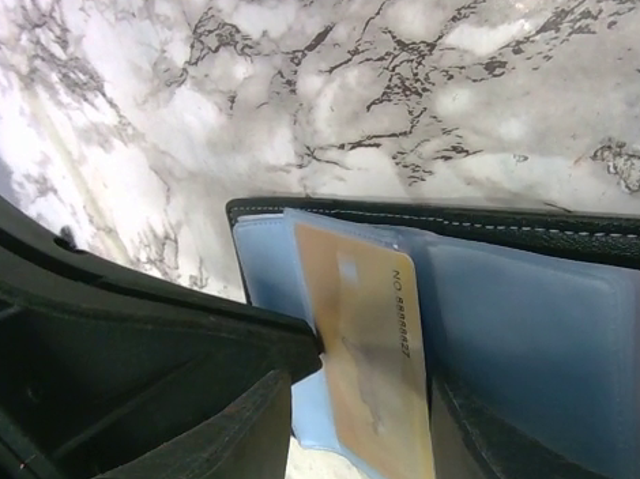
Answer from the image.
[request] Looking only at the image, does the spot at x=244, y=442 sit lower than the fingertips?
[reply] Yes
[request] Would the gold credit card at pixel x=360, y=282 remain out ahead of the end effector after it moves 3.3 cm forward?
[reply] No
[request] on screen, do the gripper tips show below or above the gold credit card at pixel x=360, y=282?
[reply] Below
